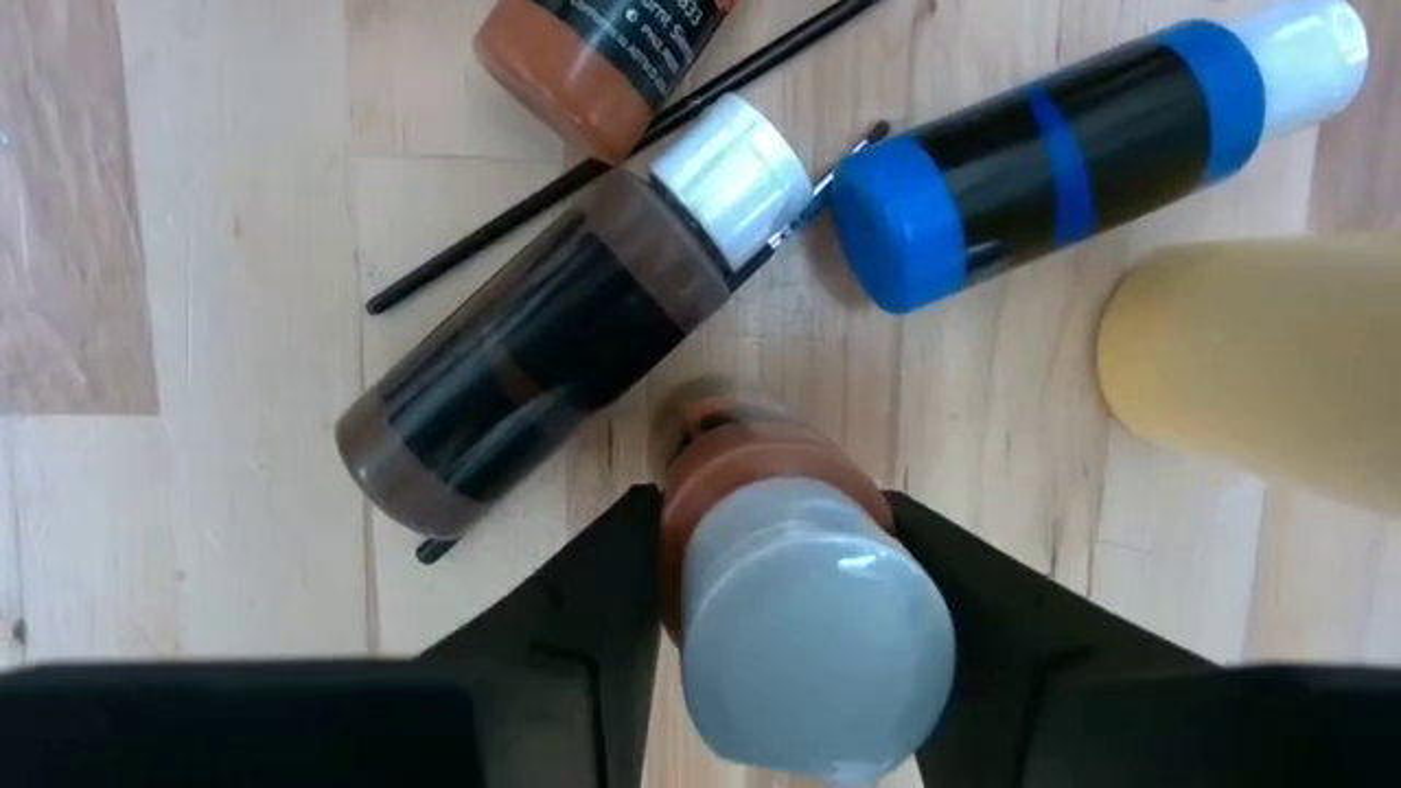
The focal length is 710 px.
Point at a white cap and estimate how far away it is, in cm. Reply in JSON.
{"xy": [732, 171], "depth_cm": 12.7}
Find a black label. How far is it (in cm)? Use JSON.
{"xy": [649, 33], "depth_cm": 12.3}
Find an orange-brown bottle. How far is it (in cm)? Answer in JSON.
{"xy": [592, 58], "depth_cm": 12.1}
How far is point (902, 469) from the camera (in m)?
0.17
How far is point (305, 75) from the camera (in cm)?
14.5
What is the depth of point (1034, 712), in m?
0.06
